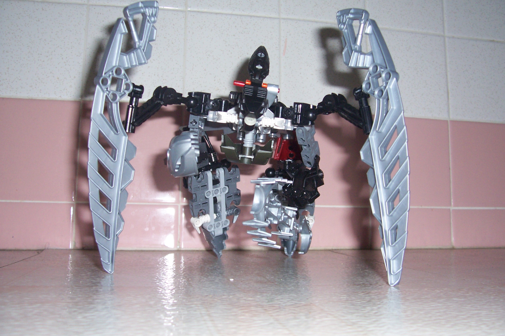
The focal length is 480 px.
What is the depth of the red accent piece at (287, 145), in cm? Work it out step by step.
Opposite edges: (294, 131), (294, 160)
True span ≈ 2.8 cm
Span in pixels = 160 − 131 = 29 px
Depth = focal length × true span ÷ span in pixels = 480 × 2.8 ÷ 29 = 46.3 cm
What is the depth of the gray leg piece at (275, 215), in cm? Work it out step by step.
Opposite edges: (286, 179), (286, 255)
True span ≈ 7.0 cm
Span in pixels = 255 − 179 = 76 px
Depth = focal length × true span ÷ span in pixels = 480 × 7.0 ÷ 76 = 44.2 cm
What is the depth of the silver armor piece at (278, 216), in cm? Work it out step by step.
Opposite edges: (286, 178), (286, 254)
True span ≈ 7.0 cm
Span in pixels = 254 − 178 = 76 px
Depth = focal length × true span ÷ span in pixels = 480 × 7.0 ÷ 76 = 44.2 cm
